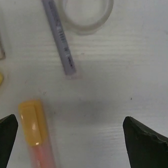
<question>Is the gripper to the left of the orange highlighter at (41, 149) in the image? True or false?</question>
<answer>False</answer>
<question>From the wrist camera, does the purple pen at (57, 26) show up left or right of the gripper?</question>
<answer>left</answer>
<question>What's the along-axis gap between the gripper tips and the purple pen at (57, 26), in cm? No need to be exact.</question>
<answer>9</answer>
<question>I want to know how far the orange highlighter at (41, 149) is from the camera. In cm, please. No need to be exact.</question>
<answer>20</answer>
